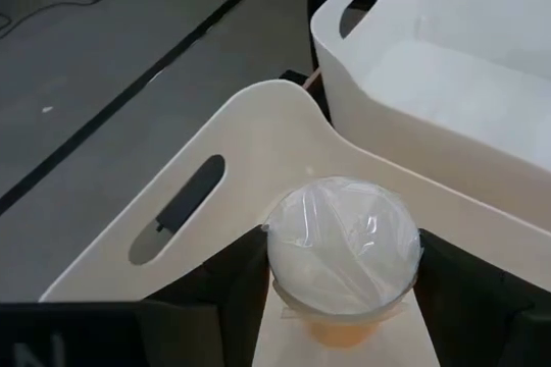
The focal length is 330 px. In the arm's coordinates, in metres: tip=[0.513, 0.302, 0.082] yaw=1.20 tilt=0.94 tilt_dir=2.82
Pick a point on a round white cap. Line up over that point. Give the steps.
Round white cap: at (341, 244)
Going straight down, the gripper lands at: (344, 243)
Offset right in the image ≈ -0.002 m
Offset up in the image ≈ -0.007 m
Image right, in the arm's axes = (cos(yaw), sin(yaw)) = (cos(1.20), sin(1.20)) = (0.362, 0.932)
Image up, in the arm's axes = (-sin(yaw), cos(yaw)) = (-0.932, 0.362)
Move = offset right × image right + offset up × image up = -0.002 × (0.362, 0.932) + (-0.007) × (-0.932, 0.362) = (0.006, -0.004) m
Goal = tip + move = (0.513, 0.302) + (0.006, -0.004) = (0.519, 0.298) m
Distance to move = √(0.006² + (-0.004)²) = 0.007 m
Already lined up (within 0.02 m)? 0.007 < 0.02, so yes
